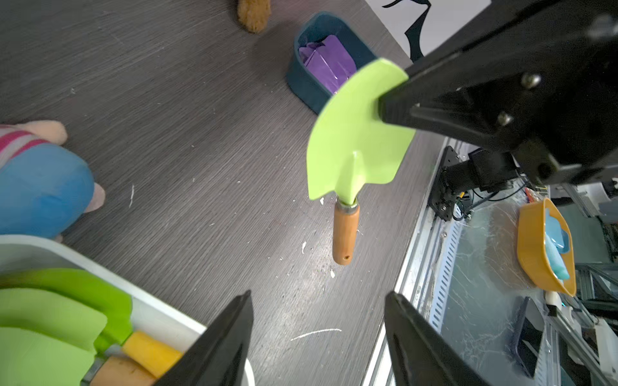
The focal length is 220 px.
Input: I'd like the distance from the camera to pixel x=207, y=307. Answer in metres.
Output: 0.241
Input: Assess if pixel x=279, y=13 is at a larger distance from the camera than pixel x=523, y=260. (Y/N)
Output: N
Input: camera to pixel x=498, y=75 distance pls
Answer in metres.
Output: 0.088
